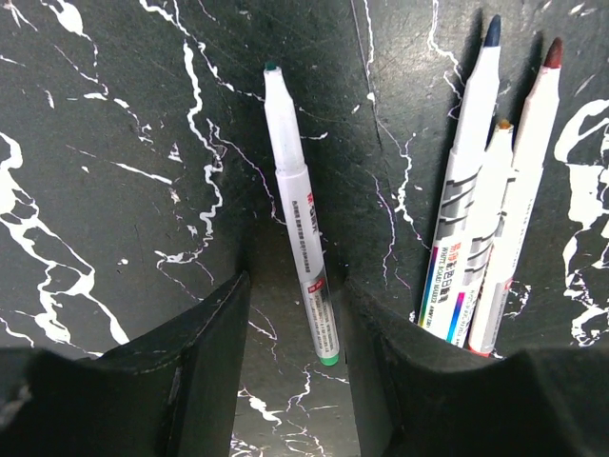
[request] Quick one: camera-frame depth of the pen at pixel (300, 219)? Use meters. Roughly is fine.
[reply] 0.12 m
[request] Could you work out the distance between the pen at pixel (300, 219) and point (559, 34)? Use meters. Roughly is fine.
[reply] 0.09 m
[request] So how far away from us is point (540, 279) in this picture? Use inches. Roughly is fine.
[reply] 6 in
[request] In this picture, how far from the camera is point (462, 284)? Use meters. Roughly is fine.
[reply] 0.14 m
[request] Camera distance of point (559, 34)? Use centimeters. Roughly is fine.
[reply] 10 cm
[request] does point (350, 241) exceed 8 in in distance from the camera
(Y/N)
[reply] N
